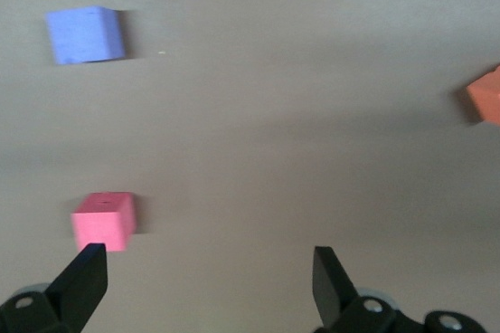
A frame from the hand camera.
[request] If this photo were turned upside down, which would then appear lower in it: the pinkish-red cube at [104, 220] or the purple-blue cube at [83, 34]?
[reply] the purple-blue cube
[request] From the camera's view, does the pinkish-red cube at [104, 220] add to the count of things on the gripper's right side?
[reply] no
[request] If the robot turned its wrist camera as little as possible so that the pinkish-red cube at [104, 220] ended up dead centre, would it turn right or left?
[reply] left
